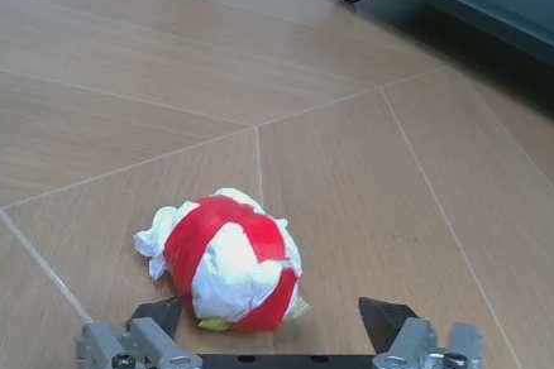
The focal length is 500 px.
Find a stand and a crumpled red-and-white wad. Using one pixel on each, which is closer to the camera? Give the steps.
Stand: at (519, 3), depth ≈ 65.9 cm
Crumpled red-and-white wad: at (229, 260), depth ≈ 21.1 cm
Comparison: 21.1 < 65.9
Answer: crumpled red-and-white wad
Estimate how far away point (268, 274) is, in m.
0.21
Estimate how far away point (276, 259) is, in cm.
21.7
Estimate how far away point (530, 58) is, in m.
0.78
